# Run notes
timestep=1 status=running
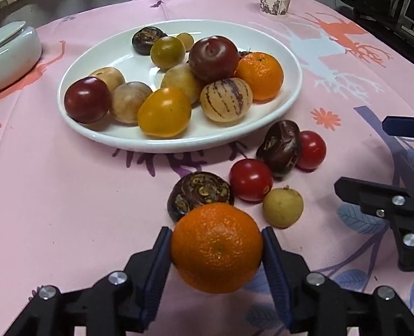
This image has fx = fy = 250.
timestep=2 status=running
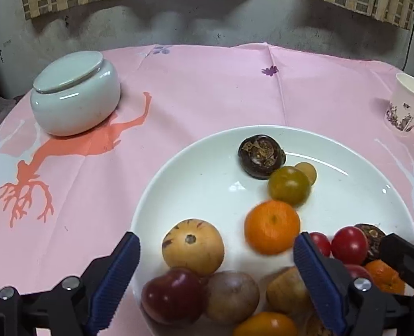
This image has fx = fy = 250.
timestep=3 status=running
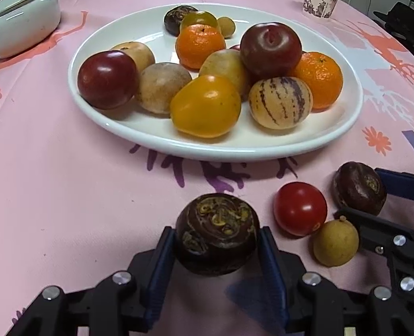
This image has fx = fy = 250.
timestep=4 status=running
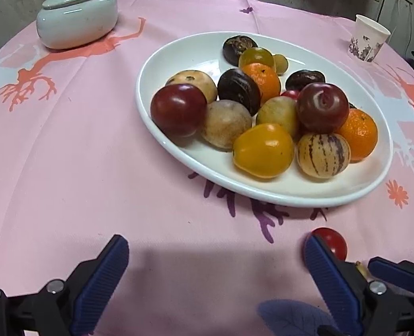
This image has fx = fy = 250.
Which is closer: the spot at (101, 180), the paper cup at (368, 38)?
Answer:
the spot at (101, 180)
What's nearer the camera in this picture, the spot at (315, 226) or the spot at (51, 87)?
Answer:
the spot at (315, 226)
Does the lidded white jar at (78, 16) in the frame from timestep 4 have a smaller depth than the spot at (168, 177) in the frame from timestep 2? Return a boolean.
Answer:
false
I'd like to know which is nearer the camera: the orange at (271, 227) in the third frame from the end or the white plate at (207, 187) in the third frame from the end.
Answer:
the orange
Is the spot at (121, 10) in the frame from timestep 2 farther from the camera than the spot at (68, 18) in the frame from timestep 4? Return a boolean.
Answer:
true
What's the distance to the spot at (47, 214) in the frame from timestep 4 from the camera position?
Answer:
150 millimetres
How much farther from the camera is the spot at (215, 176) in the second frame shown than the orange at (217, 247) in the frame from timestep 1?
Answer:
145 millimetres
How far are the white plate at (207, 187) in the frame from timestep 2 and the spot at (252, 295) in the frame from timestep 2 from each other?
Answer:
117 millimetres
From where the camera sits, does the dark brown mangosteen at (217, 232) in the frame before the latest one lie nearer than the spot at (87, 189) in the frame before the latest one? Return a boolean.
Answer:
true
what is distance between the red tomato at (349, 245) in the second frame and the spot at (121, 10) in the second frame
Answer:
1009 millimetres
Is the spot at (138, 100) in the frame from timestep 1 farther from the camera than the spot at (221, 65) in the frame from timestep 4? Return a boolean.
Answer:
false
